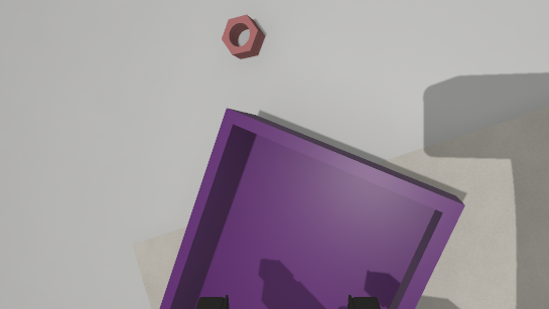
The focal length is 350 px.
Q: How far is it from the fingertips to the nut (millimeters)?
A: ~145 mm
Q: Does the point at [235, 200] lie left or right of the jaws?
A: left
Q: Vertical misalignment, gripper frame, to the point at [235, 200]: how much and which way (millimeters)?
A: 17 mm up
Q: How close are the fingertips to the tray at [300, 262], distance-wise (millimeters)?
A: ~41 mm
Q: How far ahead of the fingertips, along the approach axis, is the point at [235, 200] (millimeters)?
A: ~63 mm
